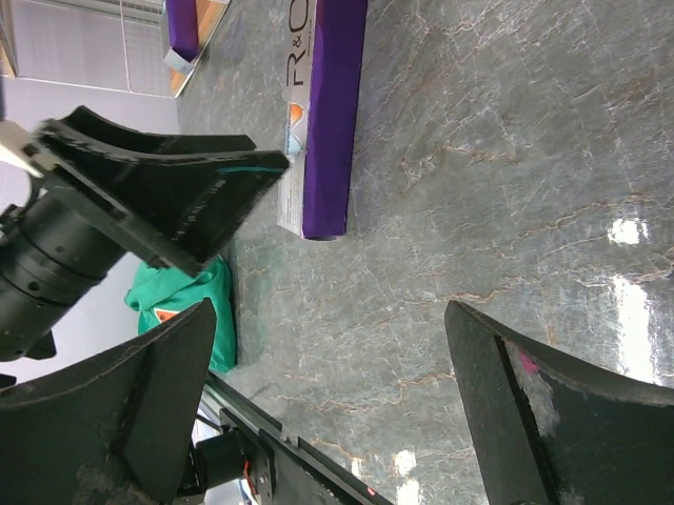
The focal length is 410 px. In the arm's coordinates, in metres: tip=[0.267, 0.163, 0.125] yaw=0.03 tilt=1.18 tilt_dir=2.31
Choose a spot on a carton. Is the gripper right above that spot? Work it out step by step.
Carton: pixel (332, 115)
Where the gripper would land: (518, 282)
Error right in the picture ≈ -0.134 m
Error up in the picture ≈ 0.107 m
Picture right, in the arm's axes = (cos(yaw), sin(yaw)) = (cos(0.03), sin(0.03)) = (1.000, 0.030)
Picture up, in the arm's axes = (-sin(yaw), cos(yaw)) = (-0.030, 1.000)
Move = error right × picture right + error up × picture up = -0.134 × (1.000, 0.030) + 0.107 × (-0.030, 1.000) = (-0.137, 0.103) m
Target = tip + move = (0.267, 0.163) + (-0.137, 0.103) = (0.130, 0.266) m
Length of the move = √((-0.137)² + 0.103²) = 0.171 m
Lined up (within 0.02 m)? 0.171 ≥ 0.02, so no
